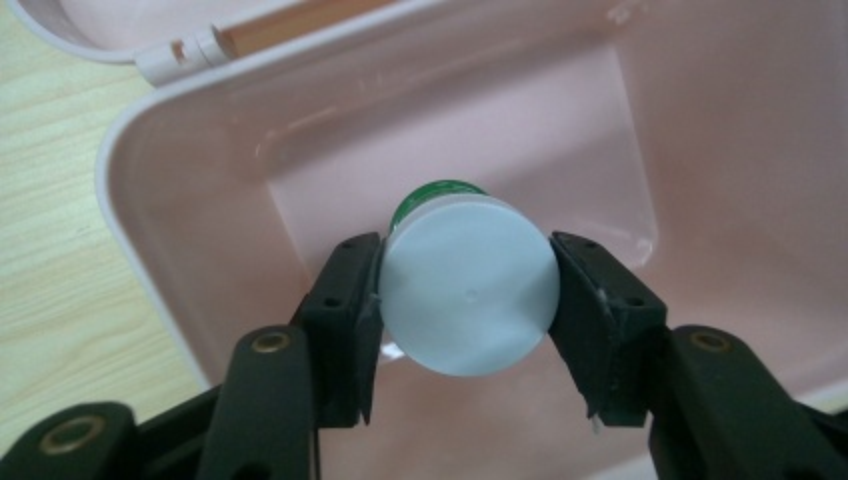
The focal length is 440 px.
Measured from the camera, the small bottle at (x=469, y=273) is 9.4 centimetres away.
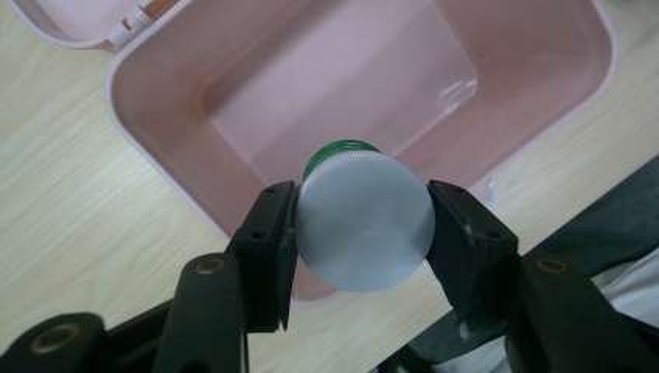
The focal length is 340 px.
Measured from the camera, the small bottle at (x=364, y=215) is 9.3 centimetres away.
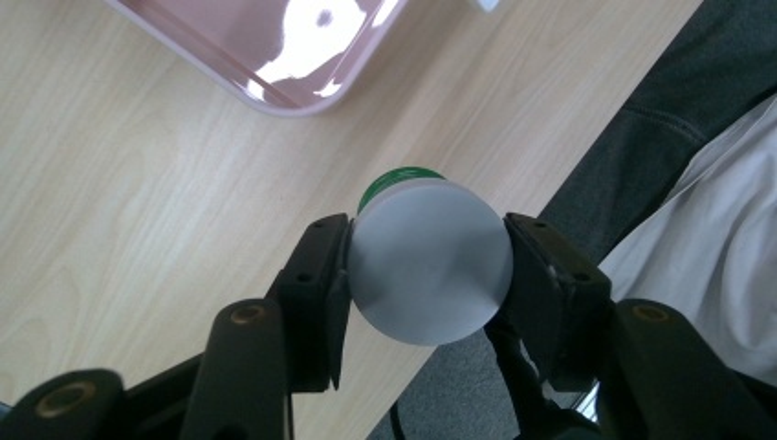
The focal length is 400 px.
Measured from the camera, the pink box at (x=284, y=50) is 24.9 centimetres away.
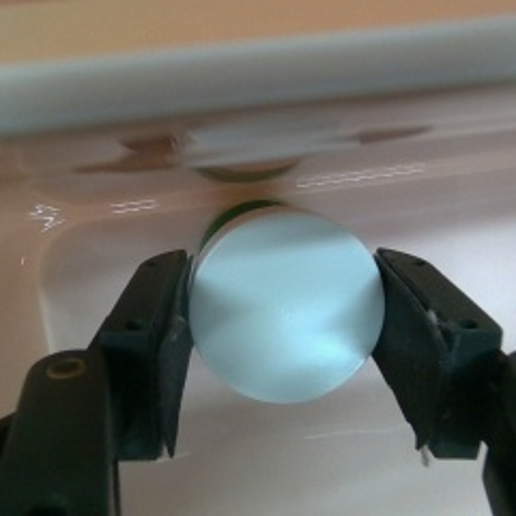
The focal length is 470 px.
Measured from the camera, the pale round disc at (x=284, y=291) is 9.2 centimetres away.
